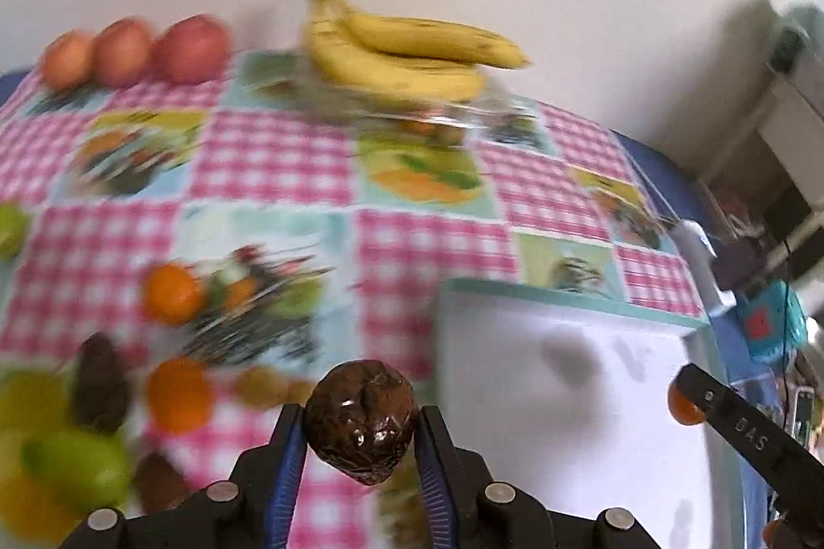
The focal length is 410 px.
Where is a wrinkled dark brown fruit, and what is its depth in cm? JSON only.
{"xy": [361, 414], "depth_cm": 10.3}
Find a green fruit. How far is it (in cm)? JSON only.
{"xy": [86, 468], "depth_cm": 15.1}
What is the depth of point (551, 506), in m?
0.212
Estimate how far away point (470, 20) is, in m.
0.368
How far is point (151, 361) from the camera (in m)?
0.216
